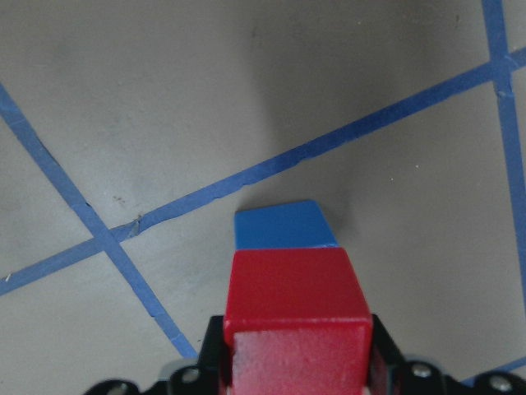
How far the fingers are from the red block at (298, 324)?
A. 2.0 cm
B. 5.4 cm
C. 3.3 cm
C
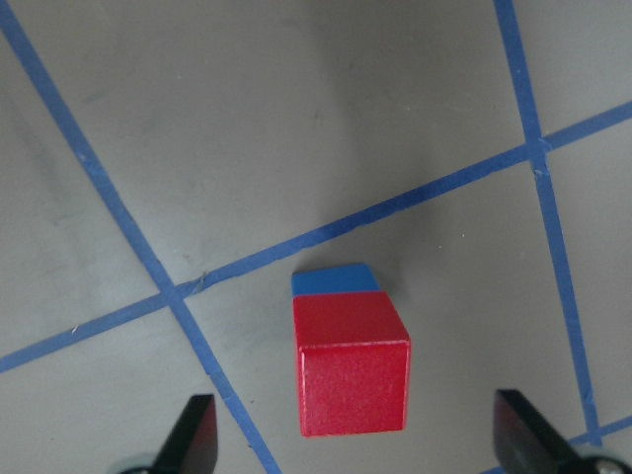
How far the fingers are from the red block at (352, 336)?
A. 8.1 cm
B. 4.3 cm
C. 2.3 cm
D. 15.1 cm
B
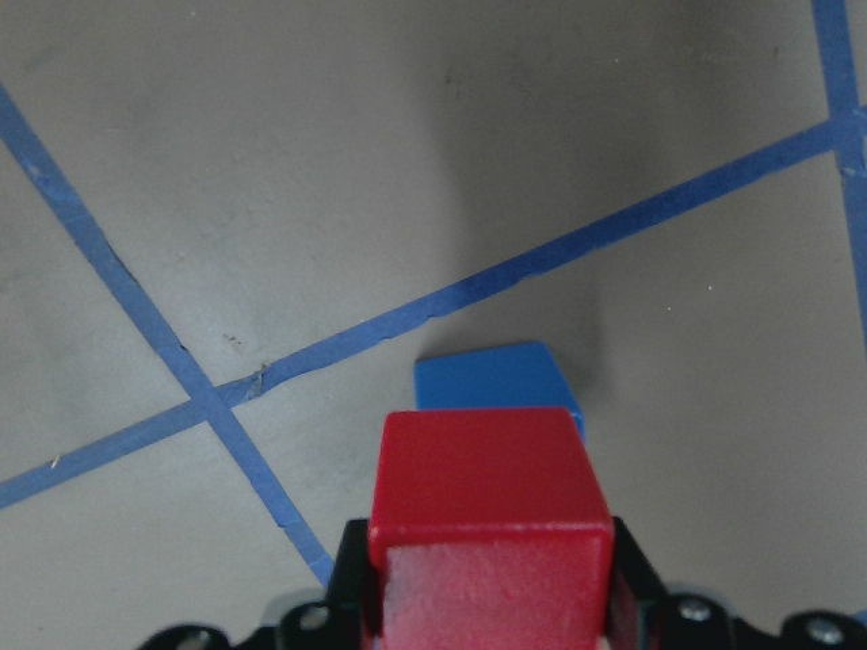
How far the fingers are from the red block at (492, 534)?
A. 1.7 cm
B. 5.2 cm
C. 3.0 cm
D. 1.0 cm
C
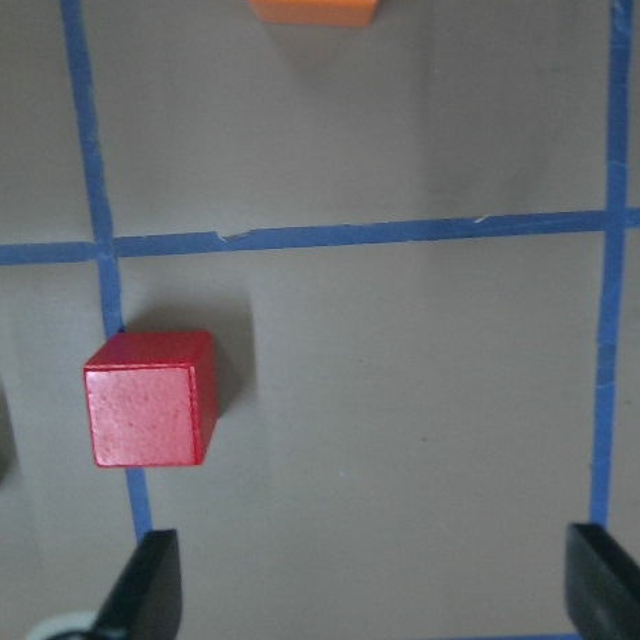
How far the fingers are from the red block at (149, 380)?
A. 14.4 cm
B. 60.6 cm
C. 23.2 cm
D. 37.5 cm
A
